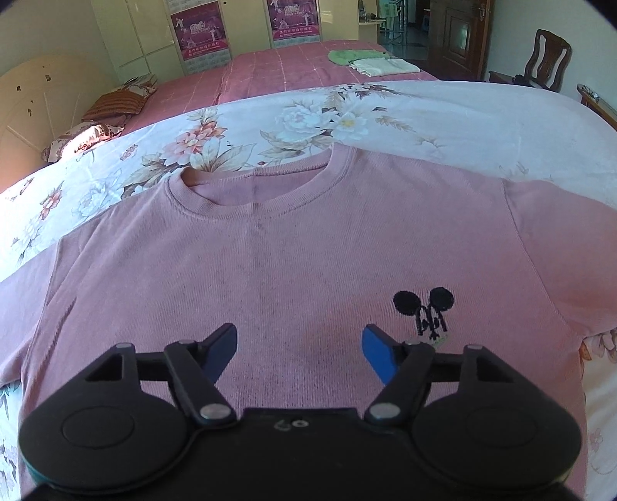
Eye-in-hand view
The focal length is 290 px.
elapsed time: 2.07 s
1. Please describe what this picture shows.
A pink top with a small black mouse design is spread out on a floral cover in a room, with a black two-fingered gripper in front of it.
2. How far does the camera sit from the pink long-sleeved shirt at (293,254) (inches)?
Approximately 8.8 inches
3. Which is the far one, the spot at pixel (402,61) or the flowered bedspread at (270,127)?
The spot at pixel (402,61)
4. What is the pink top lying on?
A white floral cover
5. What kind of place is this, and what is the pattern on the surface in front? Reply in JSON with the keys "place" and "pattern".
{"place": "indoor room", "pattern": "floral"}
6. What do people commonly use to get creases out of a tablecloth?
An iron
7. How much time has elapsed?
The elapsed time is 2.07 seconds.
